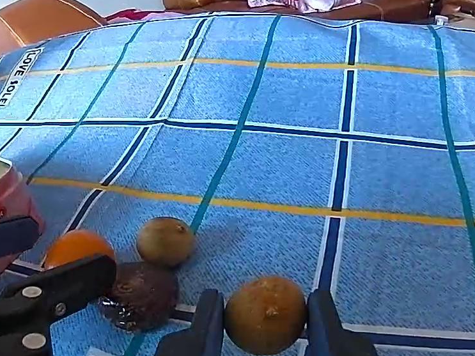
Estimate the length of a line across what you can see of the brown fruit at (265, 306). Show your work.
True size ≈ 2.4 cm
Opposite edges: (265, 276), (265, 355)
Size in the image = 355 − 276 = 79 px
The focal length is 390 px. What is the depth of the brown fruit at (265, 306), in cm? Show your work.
Distance from the camera = focal length × true size / size in the image = 390 × 2.4 / 79 = 11.8 cm
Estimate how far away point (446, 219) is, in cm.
20.2
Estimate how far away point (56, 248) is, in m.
0.172
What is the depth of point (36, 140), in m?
0.314
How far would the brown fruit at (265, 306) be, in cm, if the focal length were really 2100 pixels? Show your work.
Distance from the camera = focal length × true size / size in the image = 2100 × 2.4 / 79 = 63.8 cm
